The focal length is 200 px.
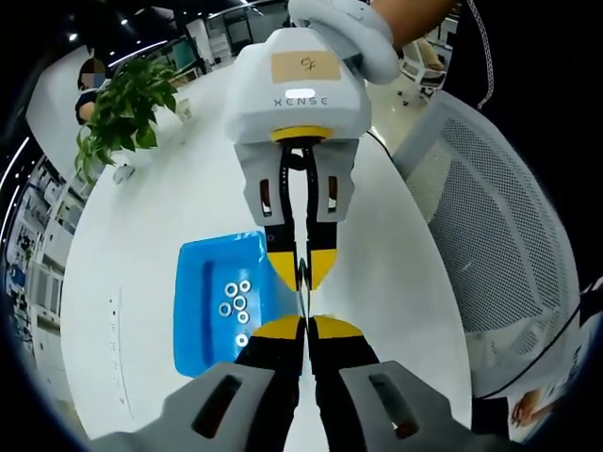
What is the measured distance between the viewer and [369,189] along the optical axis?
296 millimetres

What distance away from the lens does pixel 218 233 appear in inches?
11.49

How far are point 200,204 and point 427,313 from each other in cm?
39.7

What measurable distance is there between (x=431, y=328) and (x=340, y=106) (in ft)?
0.822

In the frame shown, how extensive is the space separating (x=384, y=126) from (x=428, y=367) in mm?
1836

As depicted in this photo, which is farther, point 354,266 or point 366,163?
point 366,163

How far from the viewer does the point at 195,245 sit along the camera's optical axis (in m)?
0.224

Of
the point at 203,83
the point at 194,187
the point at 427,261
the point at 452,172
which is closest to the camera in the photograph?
the point at 427,261

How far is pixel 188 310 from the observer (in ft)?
0.662

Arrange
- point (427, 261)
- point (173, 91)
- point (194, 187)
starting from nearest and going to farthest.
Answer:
point (427, 261) → point (194, 187) → point (173, 91)

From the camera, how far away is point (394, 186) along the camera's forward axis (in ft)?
0.964

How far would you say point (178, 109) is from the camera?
19.09 inches

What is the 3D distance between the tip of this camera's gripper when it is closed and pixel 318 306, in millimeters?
112

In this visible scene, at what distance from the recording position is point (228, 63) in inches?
133.36

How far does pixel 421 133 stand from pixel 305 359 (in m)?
0.359

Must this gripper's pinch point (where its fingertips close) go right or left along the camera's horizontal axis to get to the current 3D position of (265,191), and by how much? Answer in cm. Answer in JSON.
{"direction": "left", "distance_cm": 3.2}

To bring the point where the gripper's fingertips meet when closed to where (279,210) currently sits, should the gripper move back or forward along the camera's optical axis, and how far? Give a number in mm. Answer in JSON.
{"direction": "forward", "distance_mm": 27}

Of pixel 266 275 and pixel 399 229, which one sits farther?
pixel 399 229

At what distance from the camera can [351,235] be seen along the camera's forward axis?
0.859 feet

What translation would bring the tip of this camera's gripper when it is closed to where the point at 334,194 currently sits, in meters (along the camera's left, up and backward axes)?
(-0.018, 0.082, -0.027)

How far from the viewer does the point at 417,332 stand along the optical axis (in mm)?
184

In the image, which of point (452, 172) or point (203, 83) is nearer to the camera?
point (452, 172)

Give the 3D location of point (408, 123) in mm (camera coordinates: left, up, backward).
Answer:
(-986, 980, -1529)

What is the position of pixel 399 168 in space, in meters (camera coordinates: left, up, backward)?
(-0.169, 0.105, -0.319)

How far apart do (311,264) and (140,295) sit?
0.326m

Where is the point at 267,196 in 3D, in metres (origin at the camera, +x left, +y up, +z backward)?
(0.028, 0.022, -0.142)

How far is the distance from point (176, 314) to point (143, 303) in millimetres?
148
